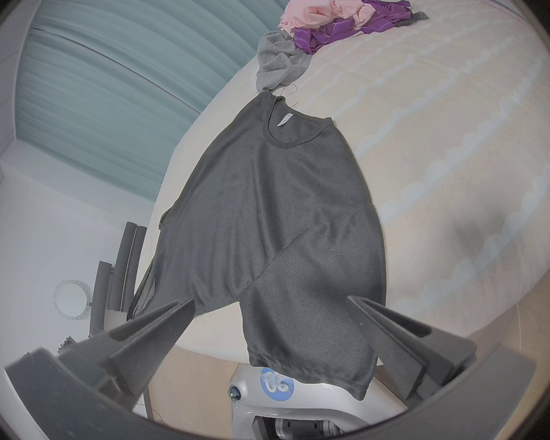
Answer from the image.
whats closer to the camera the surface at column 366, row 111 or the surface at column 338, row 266 The surface at column 338, row 266
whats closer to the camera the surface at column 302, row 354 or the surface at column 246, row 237 The surface at column 302, row 354
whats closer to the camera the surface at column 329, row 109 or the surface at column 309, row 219 The surface at column 309, row 219
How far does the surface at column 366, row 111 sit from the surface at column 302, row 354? 11.0 inches
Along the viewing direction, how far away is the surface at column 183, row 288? 12.1 inches
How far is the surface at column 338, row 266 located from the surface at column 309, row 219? 2.3 inches
